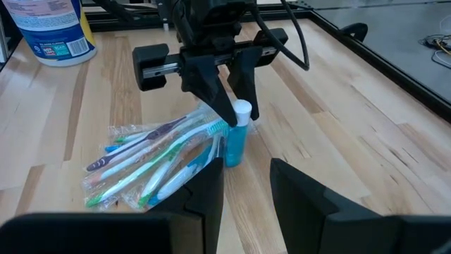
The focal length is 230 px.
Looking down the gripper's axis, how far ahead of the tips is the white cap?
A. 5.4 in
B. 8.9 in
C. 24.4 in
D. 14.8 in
A

